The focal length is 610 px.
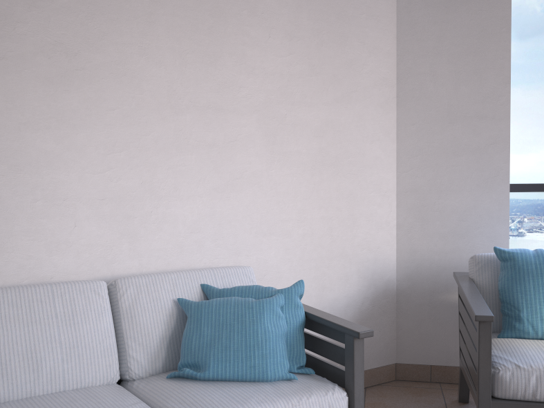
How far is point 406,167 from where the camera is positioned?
344 cm

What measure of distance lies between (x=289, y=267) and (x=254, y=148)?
0.62 m

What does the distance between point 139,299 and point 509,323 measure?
1665 millimetres

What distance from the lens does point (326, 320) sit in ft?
7.61

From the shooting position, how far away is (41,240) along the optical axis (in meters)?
2.35

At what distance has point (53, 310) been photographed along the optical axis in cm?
216

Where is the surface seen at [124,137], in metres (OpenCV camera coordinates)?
(-0.62, -0.28, 2.54)

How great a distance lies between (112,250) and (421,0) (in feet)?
7.07

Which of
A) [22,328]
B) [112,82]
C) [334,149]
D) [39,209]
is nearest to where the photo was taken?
[22,328]

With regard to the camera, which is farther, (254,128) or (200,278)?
(254,128)

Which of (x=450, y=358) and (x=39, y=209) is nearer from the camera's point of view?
(x=39, y=209)

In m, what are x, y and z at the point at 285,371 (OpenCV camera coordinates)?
(0.05, 0.60, 2.20)

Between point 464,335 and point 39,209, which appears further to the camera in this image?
point 464,335

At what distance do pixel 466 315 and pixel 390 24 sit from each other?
1.61 m

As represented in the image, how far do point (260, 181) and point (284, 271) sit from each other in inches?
18.3

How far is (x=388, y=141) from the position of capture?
3410 millimetres

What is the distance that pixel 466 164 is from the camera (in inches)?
133

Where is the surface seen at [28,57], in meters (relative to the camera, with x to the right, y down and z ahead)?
(-0.93, -0.56, 2.31)

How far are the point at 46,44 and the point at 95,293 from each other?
0.98 metres

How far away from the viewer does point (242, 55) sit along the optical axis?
9.39ft

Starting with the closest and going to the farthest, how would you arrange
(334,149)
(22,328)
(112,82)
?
(22,328)
(112,82)
(334,149)

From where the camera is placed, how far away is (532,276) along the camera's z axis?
2.83 meters

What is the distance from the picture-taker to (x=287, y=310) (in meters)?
2.37
